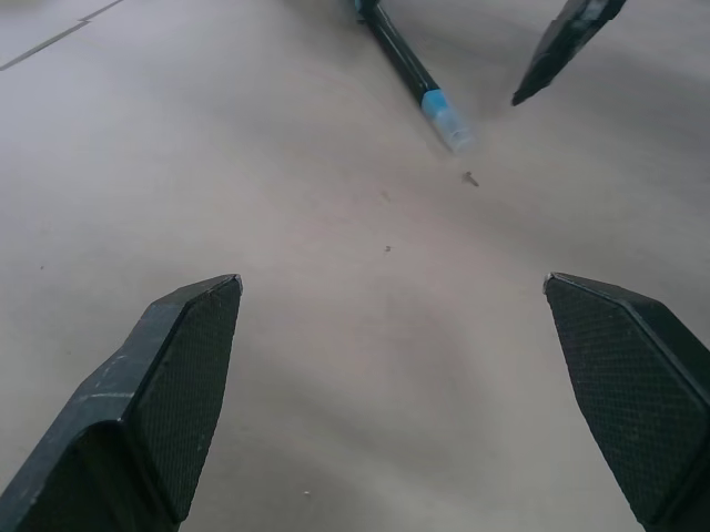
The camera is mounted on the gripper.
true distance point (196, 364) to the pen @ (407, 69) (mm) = 182
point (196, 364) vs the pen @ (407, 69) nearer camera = point (196, 364)
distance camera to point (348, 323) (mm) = 143
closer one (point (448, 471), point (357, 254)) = point (448, 471)
